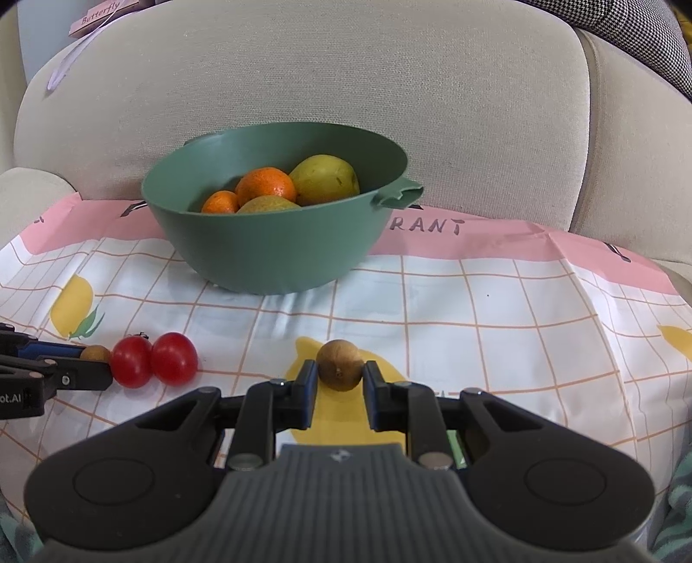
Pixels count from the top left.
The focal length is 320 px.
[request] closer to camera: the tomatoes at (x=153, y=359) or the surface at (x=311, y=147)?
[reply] The tomatoes at (x=153, y=359)
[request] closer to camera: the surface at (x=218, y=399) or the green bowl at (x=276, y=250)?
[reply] The surface at (x=218, y=399)
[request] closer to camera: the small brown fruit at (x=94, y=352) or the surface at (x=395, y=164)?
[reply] The small brown fruit at (x=94, y=352)
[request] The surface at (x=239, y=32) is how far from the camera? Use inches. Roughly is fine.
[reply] 10 inches
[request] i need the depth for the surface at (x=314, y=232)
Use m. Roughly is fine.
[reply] 0.17 meters
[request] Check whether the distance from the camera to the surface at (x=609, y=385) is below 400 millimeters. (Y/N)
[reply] Y
